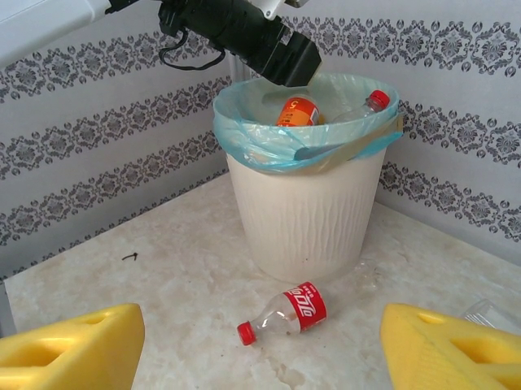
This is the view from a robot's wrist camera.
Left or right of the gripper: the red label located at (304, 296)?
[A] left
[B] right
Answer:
B
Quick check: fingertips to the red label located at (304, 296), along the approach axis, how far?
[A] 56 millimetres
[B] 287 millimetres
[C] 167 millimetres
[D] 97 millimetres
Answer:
B
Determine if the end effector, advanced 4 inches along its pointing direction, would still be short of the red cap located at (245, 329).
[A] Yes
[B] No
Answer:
A
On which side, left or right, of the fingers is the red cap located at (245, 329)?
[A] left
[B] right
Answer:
A
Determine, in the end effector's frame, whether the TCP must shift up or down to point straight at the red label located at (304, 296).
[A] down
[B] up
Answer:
A
